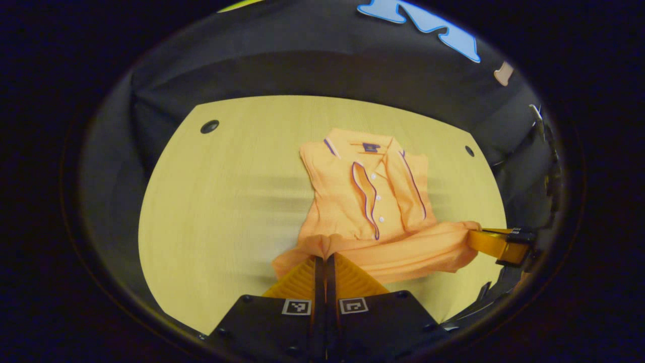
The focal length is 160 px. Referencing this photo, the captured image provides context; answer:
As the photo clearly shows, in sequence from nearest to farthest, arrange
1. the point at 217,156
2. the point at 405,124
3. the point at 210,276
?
1. the point at 210,276
2. the point at 217,156
3. the point at 405,124

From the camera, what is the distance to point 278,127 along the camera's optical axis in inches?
15.04

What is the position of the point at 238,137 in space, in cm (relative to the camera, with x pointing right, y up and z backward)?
(-21.7, 13.9, -35.6)

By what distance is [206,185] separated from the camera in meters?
0.292

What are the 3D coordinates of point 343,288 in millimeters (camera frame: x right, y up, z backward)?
(13, -73, -81)

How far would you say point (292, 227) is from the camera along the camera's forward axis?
0.276 meters

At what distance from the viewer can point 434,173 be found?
0.352 metres

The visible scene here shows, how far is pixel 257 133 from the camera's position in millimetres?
367

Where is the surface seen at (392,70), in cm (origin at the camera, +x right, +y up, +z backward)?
(18.8, 35.5, -30.0)

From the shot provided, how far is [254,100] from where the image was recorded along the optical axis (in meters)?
0.417

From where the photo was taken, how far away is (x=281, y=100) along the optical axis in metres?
0.424

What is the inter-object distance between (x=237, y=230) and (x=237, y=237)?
0.014 meters

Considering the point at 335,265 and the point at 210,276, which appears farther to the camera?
the point at 210,276

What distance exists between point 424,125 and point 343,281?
1.858ft

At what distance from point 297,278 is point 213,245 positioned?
0.254 m

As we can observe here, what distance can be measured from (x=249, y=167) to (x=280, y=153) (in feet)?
0.261

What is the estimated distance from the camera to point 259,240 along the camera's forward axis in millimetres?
259

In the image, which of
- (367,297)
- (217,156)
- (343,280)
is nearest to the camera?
(367,297)

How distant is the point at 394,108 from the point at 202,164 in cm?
61.2

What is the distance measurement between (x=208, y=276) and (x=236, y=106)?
53.1cm

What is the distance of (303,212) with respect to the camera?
0.291 m

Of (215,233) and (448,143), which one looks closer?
(215,233)

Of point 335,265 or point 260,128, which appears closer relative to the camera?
point 335,265
